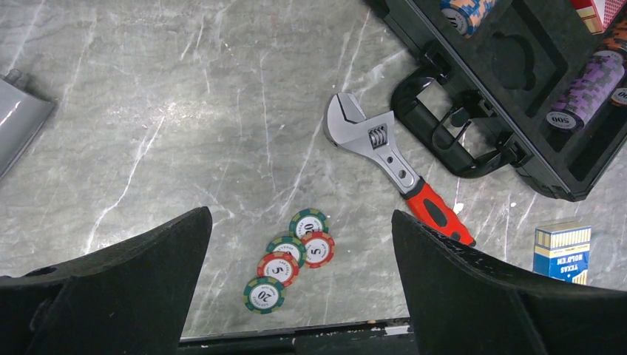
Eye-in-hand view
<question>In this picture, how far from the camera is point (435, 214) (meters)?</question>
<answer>approximately 0.334 m</answer>
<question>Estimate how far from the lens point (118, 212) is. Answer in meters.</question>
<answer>approximately 0.267 m</answer>
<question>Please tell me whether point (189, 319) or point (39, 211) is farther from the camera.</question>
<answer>point (189, 319)</answer>
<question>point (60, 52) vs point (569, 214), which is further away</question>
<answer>point (569, 214)</answer>
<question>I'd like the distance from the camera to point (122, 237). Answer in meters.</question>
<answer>approximately 0.271 m</answer>
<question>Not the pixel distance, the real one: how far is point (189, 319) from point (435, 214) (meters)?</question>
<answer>approximately 0.263 m</answer>
